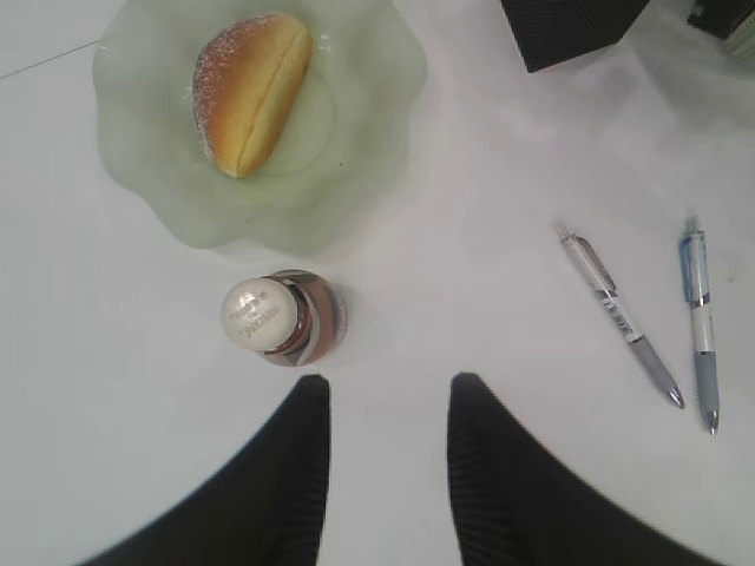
Looking down from my wrist, is the bottle seen at (284, 315) off to my left? True or false? True.
Please report the distance between the lens and the bottle seen at (284, 315). Roughly is fine. Roughly 254 millimeters.
